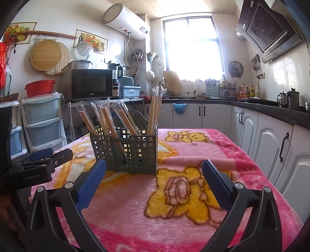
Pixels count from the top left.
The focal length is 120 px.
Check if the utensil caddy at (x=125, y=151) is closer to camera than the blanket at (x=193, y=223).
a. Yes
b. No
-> b
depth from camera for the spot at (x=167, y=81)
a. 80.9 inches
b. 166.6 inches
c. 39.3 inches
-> a
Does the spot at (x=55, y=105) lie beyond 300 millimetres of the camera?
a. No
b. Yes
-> b
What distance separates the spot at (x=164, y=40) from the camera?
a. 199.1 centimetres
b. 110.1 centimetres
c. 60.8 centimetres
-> a
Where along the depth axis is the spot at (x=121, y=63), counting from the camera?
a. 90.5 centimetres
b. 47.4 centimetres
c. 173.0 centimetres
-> c
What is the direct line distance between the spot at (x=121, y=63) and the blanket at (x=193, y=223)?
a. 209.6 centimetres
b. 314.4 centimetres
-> a
